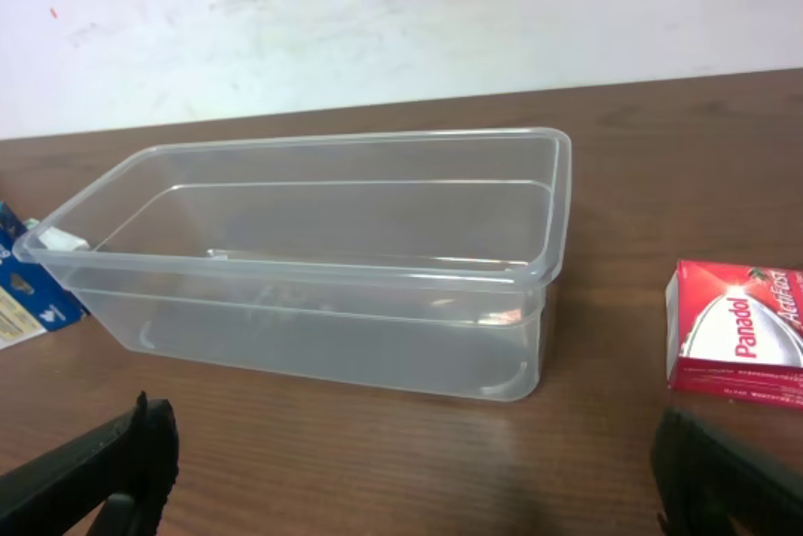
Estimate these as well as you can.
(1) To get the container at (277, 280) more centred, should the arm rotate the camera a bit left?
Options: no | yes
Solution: yes
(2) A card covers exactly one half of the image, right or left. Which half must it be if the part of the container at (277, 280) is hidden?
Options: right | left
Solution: left
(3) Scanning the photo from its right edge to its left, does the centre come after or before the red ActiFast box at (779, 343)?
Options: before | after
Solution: after
